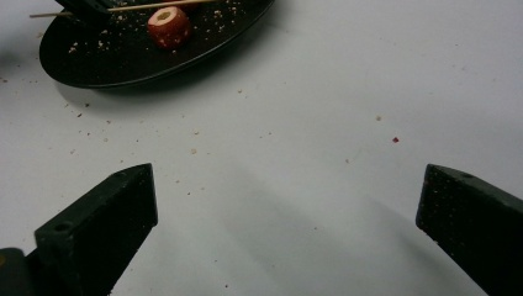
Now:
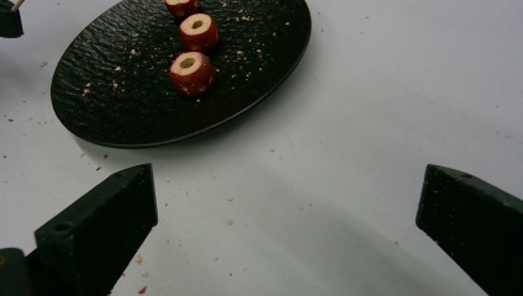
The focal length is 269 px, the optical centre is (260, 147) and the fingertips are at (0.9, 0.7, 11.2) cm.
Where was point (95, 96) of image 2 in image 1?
[80, 53]
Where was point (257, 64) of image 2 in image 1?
[230, 18]
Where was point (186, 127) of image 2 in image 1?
[158, 68]
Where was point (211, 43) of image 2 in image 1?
[191, 6]
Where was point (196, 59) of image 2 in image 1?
[171, 12]
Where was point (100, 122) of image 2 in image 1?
[82, 72]
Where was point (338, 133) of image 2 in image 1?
[303, 74]
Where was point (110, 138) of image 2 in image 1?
[88, 81]
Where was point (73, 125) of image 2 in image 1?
[56, 73]
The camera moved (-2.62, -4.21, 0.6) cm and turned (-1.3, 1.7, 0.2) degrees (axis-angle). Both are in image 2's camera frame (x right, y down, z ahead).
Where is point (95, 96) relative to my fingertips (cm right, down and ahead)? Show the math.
Match in image 1: (80, 53)
Lens distortion: small
Without the rotation = (80, 53) rotated by (1.3, -1.7, -0.2) degrees = (66, 45)
Parallax in y = 45 - 96 = -51 px
Pixels from centre = 45 - 147 = -102 px
Depth = (focal length · move down - pixels from centre · move ahead) / parallax = (269 · (-4.21) - (-102) · 0.6) / (-51) = (-1132.49 - (-61.2)) / (-51) = -1071.29 / (-51) = 21.0 cm
Right of the camera = (x - centre x) · depth / focal length = (95 - 260) · 21.0 / 269 = -12.9 cm
Down from the camera = (y - centre y) · depth / focal length = (96 - 147) · 21.0 / 269 = -4.0 cm
From the fingertips = (right, down, depth) - fingertips = (-12.9, -4.0, 21.0) - (0.9, 0.7, 11.2) = (-13.8, -4.7, 9.8) cm
Is that point where the fingertips would close? no
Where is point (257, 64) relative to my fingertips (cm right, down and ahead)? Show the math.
Match in image 1: (230, 18)
Lens distortion: small
Without the rotation = (230, 18) rotated by (1.3, -1.7, -0.2) degrees = (221, 10)
Parallax in y = 10 - 64 = -54 px
Pixels from centre = 10 - 147 = -137 px
Depth = (focal length · move down - pixels from centre · move ahead) / parallax = (269 · (-4.21) - (-137) · 0.6) / (-54) = (-1132.49 - (-82.2)) / (-54) = -1050.29 / (-54) = 19.4 cm
Right of the camera = (x - centre x) · depth / focal length = (257 - 260) · 19.4 / 269 = -0.2 cm
Down from the camera = (y - centre y) · depth / focal length = (64 - 147) · 19.4 / 269 = -6.0 cm
From the fingertips = (right, down, depth) - fingertips = (-0.2, -6.0, 19.4) - (0.9, 0.7, 11.2) = (-1.1, -6.7, 8.2) cm
Is that point where the fingertips would close? no
